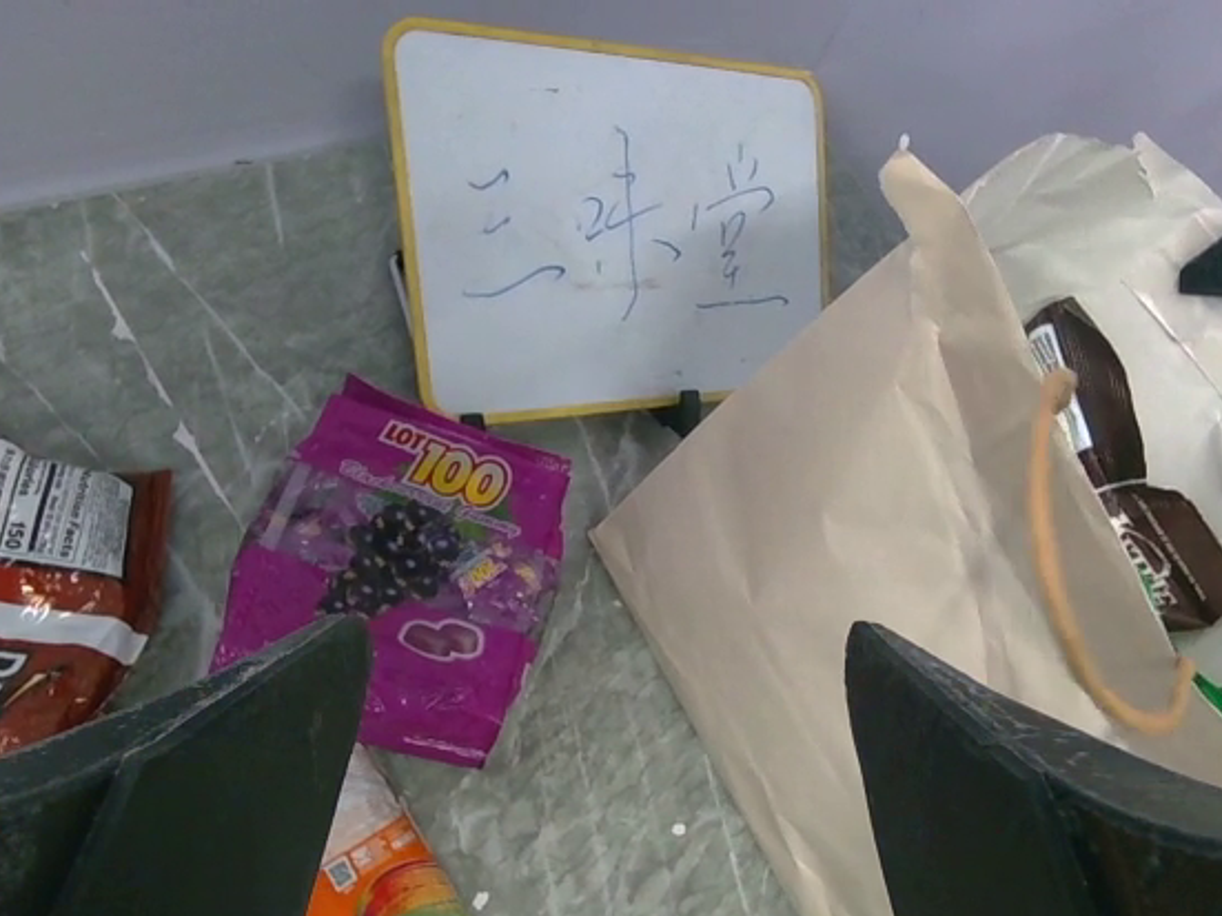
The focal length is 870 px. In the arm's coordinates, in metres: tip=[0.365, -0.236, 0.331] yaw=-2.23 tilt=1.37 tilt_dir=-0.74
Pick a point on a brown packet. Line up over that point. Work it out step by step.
Brown packet: at (1189, 577)
Where the gripper would land: (412, 862)
Offset right in the picture ≈ 0.302 m
Offset up in the picture ≈ 0.113 m
Picture right, in the arm's axes = (cos(yaw), sin(yaw)) = (cos(-2.23), sin(-2.23)) = (-0.612, -0.790)
Picture up, in the arm's axes = (-sin(yaw), cos(yaw)) = (0.790, -0.612)
Move = offset right × picture right + offset up × picture up = 0.302 × (-0.612, -0.790) + 0.113 × (0.790, -0.612) = (-0.096, -0.308) m
New position = tip + move = (0.365, -0.236) + (-0.096, -0.308) = (0.269, -0.544) m
Distance to move = √((-0.096)² + (-0.308)²) = 0.323 m
Already lined up (within 0.02 m)? 0.323 ≥ 0.02, so no
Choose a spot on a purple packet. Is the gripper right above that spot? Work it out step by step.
Purple packet: at (406, 520)
Where the gripper would land: (412, 862)
Offset right in the picture ≈ -0.026 m
Offset up in the picture ≈ 0.154 m
Picture right, in the arm's axes = (cos(yaw), sin(yaw)) = (cos(-2.23), sin(-2.23)) = (-0.612, -0.790)
Picture up, in the arm's axes = (-sin(yaw), cos(yaw)) = (0.790, -0.612)
Move = offset right × picture right + offset up × picture up = -0.026 × (-0.612, -0.790) + 0.154 × (0.790, -0.612) = (0.138, -0.074) m
New position = tip + move = (0.365, -0.236) + (0.138, -0.074) = (0.503, -0.310) m
Distance to move = √(0.138² + (-0.074)²) = 0.157 m
Lined up (within 0.02 m)? 0.157 ≥ 0.02, so no
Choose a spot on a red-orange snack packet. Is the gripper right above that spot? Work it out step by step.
Red-orange snack packet: at (47, 548)
Where the gripper would land: (412, 862)
Offset right in the picture ≈ -0.171 m
Offset up in the picture ≈ 0.111 m
Picture right, in the arm's axes = (cos(yaw), sin(yaw)) = (cos(-2.23), sin(-2.23)) = (-0.612, -0.790)
Picture up, in the arm's axes = (-sin(yaw), cos(yaw)) = (0.790, -0.612)
Move = offset right × picture right + offset up × picture up = -0.171 × (-0.612, -0.790) + 0.111 × (0.790, -0.612) = (0.192, 0.067) m
New position = tip + move = (0.365, -0.236) + (0.192, 0.067) = (0.557, -0.169) m
Distance to move = √(0.192² + 0.067²) = 0.203 m
Lined up (within 0.02 m)? 0.203 ≥ 0.02, so no
